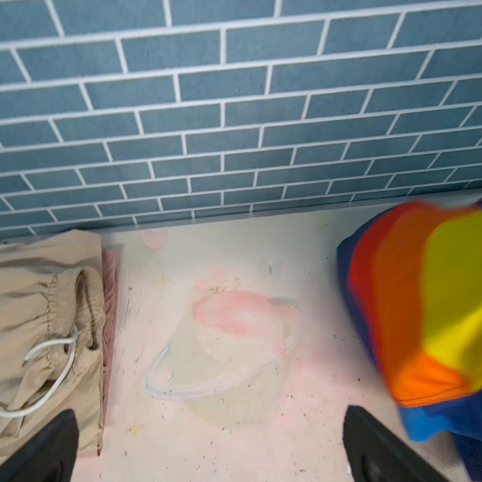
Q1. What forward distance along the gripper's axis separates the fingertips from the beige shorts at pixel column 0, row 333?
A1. 22.0 centimetres

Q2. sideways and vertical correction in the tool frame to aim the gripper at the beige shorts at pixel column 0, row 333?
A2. 27.3 centimetres to the left; 15.2 centimetres down

